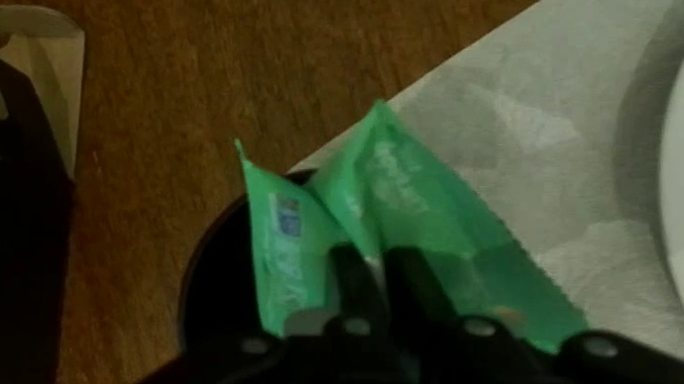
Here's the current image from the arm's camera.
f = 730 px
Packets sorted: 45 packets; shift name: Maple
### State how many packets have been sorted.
45 packets have been sorted.

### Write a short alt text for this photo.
Dark gripper fingers at a crinkled green packet over a round black container on a brown wooden surface.

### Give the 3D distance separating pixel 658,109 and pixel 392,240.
0.158 m

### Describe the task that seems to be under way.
The gripper seems to be putting a green packet into a round black container or taking it out.

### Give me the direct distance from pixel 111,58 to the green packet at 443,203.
0.189 m

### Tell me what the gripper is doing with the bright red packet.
The packet is green, not red, and the gripper's dark fingers are at it, over a round black container.

